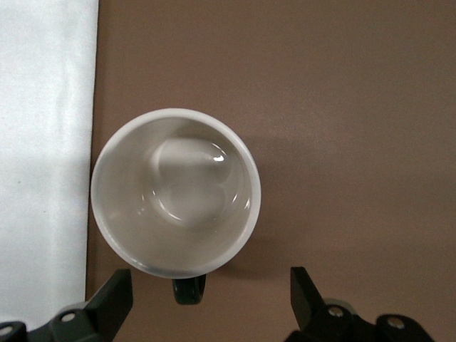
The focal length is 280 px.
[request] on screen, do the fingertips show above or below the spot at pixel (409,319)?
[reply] In the picture, the fingertips are above the spot at pixel (409,319).
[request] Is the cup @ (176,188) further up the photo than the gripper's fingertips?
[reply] Yes.
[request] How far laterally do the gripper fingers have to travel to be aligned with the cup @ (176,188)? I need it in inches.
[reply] About 1.4 in to the left.
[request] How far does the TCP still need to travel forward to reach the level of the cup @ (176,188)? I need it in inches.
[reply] Around 3.1 in to go.
